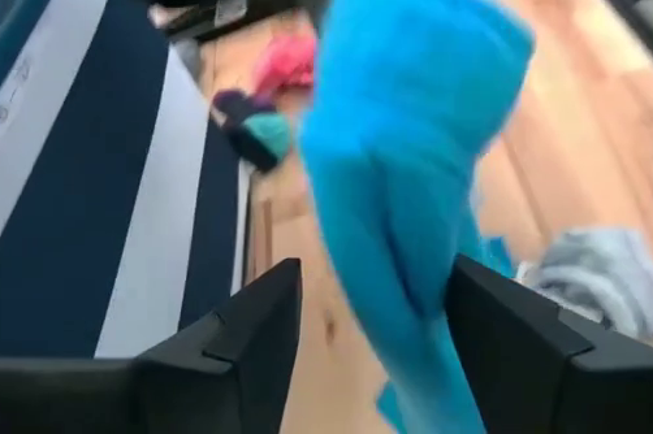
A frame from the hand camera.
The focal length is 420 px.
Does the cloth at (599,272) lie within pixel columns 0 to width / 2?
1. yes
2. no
2.
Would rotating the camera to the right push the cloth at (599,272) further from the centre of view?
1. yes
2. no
2.
